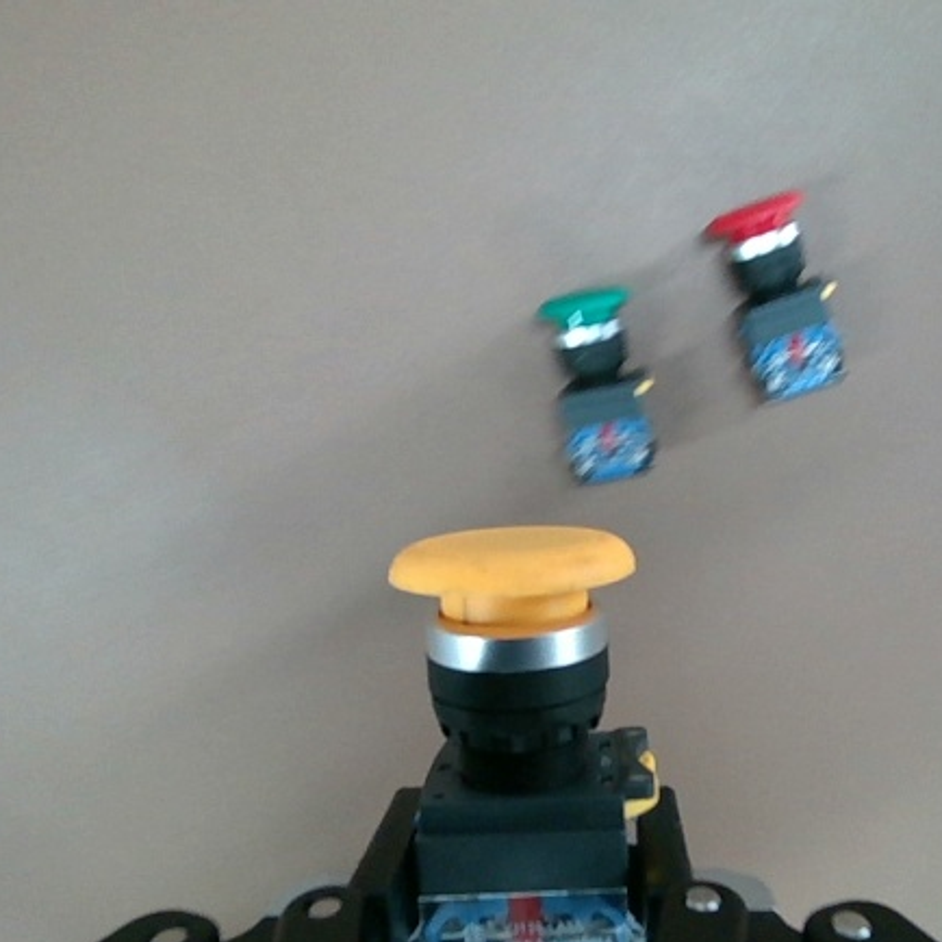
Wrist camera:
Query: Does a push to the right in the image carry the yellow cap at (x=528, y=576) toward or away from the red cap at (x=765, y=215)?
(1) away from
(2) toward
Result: 2
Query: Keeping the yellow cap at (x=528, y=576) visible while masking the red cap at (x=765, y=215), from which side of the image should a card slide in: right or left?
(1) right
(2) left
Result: 1
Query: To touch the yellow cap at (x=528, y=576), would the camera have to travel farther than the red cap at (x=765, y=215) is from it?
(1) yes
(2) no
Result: 2
